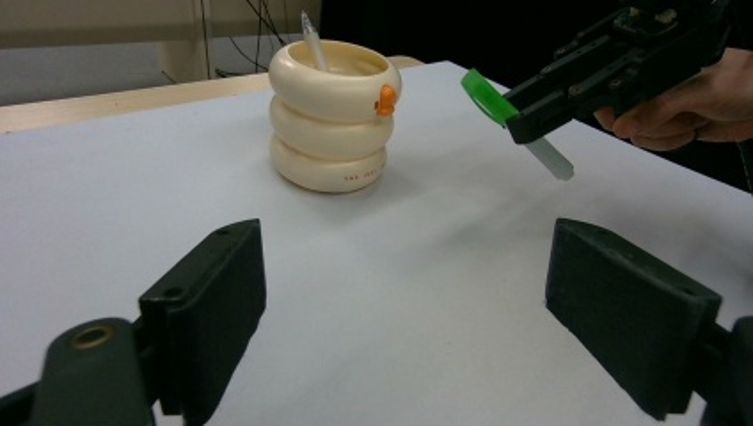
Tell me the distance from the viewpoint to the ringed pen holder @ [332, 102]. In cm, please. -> It's about 26.6cm away.
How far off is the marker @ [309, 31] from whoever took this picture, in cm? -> It's about 30.5cm away.
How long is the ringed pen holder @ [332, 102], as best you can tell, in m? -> I'd guess 0.131m.
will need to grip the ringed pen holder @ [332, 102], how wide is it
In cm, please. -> 9.3cm or so.
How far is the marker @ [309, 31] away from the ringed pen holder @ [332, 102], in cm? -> It's about 8.2cm.
